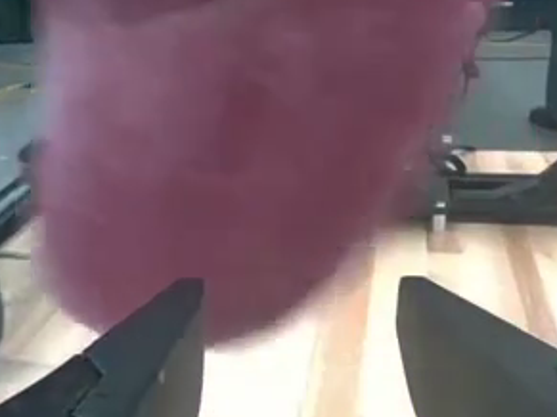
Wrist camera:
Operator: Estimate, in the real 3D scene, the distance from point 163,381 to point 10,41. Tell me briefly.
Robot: Estimated: 558.6 centimetres.
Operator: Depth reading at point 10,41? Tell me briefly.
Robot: I'd estimate 500.4 centimetres.
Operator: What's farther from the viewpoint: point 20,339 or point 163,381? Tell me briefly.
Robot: My answer is point 20,339.
